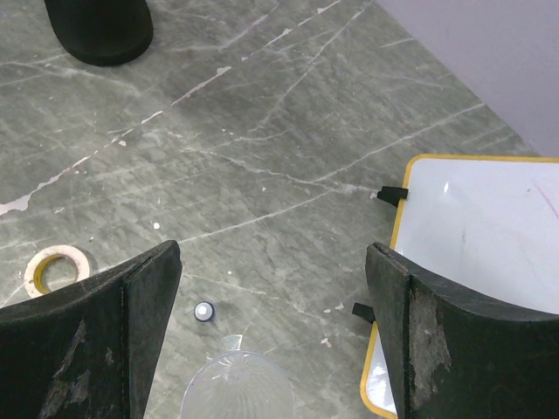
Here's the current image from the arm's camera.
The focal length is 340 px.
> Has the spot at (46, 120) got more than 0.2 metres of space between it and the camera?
yep
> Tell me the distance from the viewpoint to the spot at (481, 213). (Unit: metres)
Maybe 0.372 metres.
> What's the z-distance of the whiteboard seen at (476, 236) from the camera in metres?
It's roughly 0.365 metres from the lens.
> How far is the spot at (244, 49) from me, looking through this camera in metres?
0.480 metres, roughly.
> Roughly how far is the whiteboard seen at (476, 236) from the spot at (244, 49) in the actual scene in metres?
About 0.382 metres.
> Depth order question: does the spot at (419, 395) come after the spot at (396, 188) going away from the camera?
nope
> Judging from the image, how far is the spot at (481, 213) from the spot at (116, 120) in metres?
Straight line: 0.437 metres.
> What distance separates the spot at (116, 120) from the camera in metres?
The camera is 0.417 metres from the spot at (116, 120).
